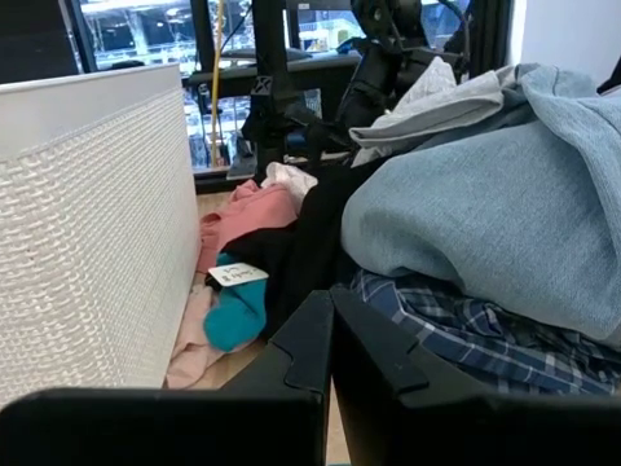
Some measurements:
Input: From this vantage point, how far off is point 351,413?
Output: 82mm
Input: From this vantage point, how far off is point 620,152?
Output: 248mm
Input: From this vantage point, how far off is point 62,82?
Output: 189mm
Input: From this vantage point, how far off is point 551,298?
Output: 250mm
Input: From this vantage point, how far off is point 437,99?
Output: 360mm
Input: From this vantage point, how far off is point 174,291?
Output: 360mm
